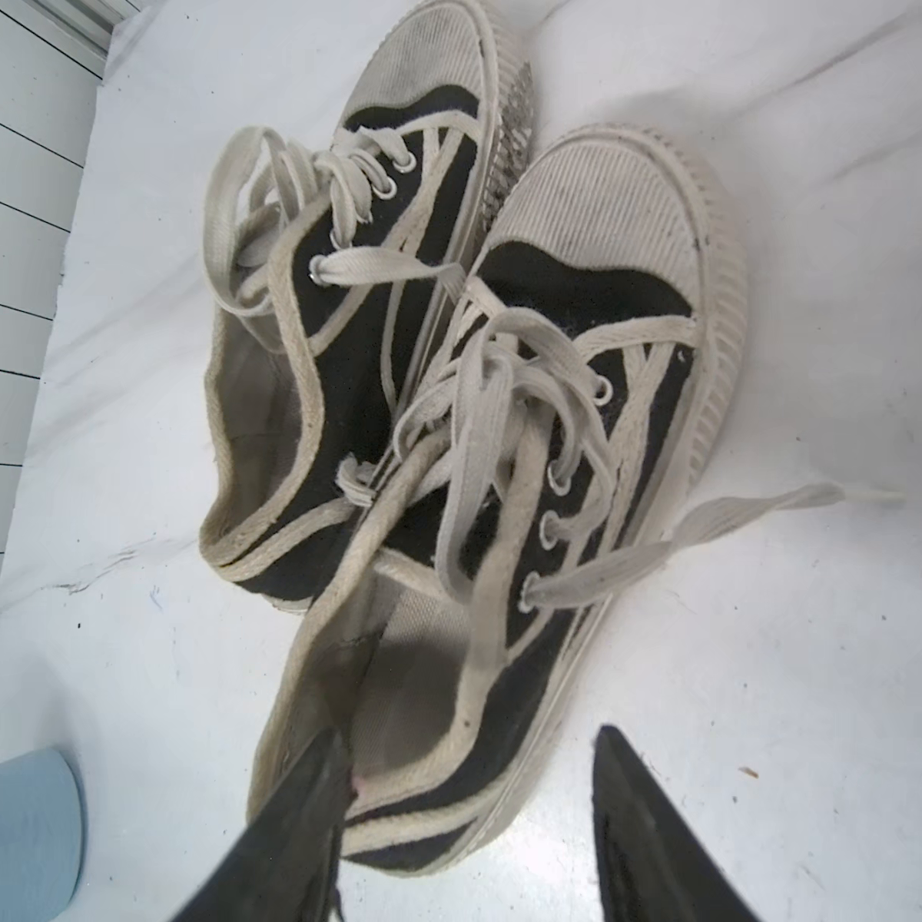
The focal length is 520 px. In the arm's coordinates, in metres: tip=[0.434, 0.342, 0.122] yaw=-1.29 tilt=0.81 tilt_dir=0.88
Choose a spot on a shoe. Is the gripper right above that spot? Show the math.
Shoe: at (558, 427)
Where the gripper would land: (619, 665)
Offset right in the picture ≈ 0.003 m
Offset up in the picture ≈ 0.066 m
Picture right, in the arm's axes = (cos(yaw), sin(yaw)) = (cos(-1.29), sin(-1.29)) = (0.277, -0.961)
Picture up, in the arm's axes = (-sin(yaw), cos(yaw)) = (0.961, 0.277)
Move = offset right × picture right + offset up × picture up = 0.003 × (0.277, -0.961) + 0.066 × (0.961, 0.277) = (0.064, 0.015) m
New position = tip + move = (0.434, 0.342) + (0.064, 0.015) = (0.498, 0.357) m
Length of the move = √(0.064² + 0.015²) = 0.066 m
Lined up (within 0.02 m)? 0.066 ≥ 0.02, so no
